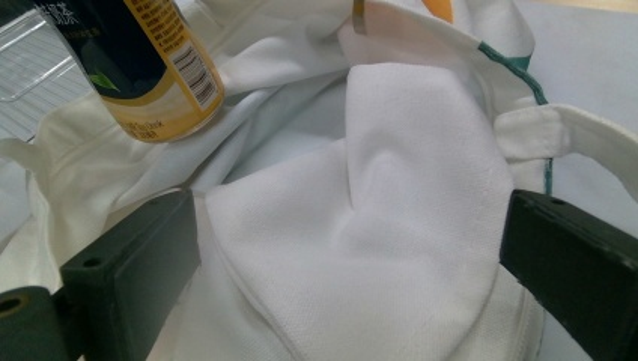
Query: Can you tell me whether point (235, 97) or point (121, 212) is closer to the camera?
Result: I'd say point (121, 212).
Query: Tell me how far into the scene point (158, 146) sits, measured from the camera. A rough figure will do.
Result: Maybe 214 mm.
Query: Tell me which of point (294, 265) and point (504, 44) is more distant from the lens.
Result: Point (504, 44) is further.
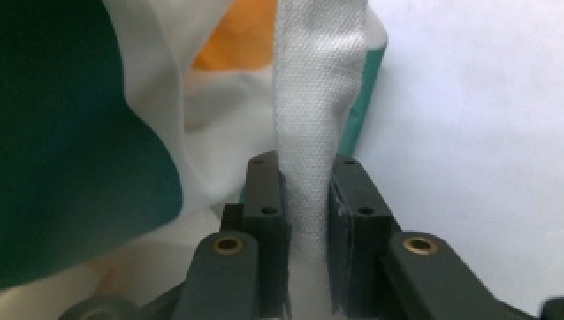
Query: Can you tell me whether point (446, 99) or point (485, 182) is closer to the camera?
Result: I'd say point (485, 182).
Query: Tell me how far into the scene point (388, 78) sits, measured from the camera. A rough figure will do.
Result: Maybe 238 mm.
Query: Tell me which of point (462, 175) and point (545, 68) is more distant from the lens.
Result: Point (545, 68) is further.
